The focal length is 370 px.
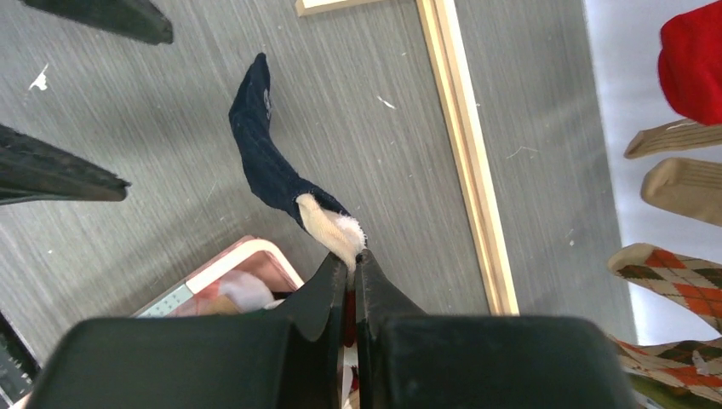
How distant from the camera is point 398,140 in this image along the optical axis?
400 mm

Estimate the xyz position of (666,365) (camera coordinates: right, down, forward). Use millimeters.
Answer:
(315, 158, 370)

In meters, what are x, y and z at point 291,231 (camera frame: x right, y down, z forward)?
(-0.064, 0.022, 0.366)

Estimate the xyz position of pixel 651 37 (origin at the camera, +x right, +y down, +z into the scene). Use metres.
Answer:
(0.368, -0.215, 0.455)

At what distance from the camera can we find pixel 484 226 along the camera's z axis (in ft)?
1.414

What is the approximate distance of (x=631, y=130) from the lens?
0.519m

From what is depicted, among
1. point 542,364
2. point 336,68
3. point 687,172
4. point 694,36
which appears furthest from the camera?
point 687,172

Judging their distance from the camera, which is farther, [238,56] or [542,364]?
[238,56]

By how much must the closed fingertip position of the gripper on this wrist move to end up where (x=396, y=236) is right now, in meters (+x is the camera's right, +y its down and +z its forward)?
(0.048, 0.012, 0.266)

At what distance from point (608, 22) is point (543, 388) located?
2.017ft

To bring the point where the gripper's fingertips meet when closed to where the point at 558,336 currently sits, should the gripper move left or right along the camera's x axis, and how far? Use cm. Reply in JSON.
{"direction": "right", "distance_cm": 2.1}

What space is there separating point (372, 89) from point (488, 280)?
0.890 feet

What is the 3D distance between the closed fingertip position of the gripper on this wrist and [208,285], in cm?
15.4

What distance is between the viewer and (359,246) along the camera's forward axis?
5.29 inches

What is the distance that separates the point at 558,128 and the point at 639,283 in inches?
8.51

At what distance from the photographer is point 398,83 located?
0.392m

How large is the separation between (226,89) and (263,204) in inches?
4.26

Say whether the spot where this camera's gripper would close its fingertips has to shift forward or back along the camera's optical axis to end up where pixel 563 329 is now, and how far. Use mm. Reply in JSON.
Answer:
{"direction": "back", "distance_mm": 116}

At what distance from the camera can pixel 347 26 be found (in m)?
0.362

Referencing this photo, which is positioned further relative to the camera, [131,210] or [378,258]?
[378,258]

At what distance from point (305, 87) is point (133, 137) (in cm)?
15.6

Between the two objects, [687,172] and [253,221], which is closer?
[253,221]

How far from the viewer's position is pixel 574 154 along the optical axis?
515mm

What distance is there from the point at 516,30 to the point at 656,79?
0.199m

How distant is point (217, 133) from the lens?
1.073ft

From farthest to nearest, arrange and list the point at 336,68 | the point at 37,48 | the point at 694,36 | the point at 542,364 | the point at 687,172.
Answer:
the point at 687,172, the point at 336,68, the point at 37,48, the point at 694,36, the point at 542,364

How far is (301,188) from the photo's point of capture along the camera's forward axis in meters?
0.151
